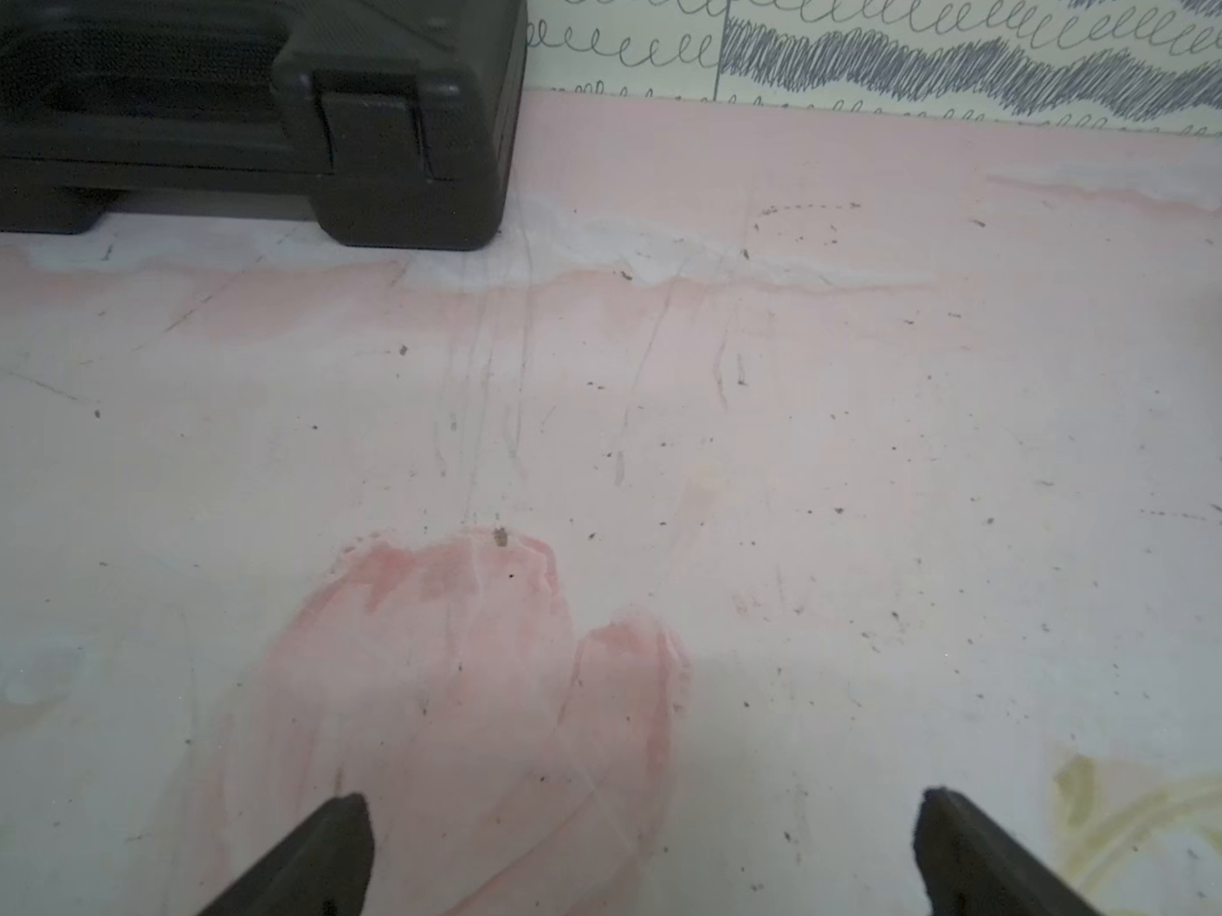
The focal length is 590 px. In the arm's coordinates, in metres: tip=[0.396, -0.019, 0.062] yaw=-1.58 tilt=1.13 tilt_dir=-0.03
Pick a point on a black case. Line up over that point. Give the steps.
Black case: pixel (4, 106)
Going straight down, the gripper lands at: (635, 873)
Error right in the image ≈ -0.219 m
Error up in the image ≈ 0.204 m
Image right, in the arm's axes = (cos(yaw), sin(yaw)) = (cos(-1.58), sin(-1.58)) = (-0.009, -1.000)
Image up, in the arm's axes = (-sin(yaw), cos(yaw)) = (1.000, -0.009)
Move = error right × image right + error up × image up = -0.219 × (-0.009, -1.000) + 0.204 × (1.000, -0.009) = (0.206, 0.217) m
Target = tip + move = (0.396, -0.019) + (0.206, 0.217) = (0.602, 0.198) m
Distance to move = √(0.206² + 0.217²) = 0.299 m
Lined up before moving (within 0.02 m)? 0.299 ≥ 0.02, so no
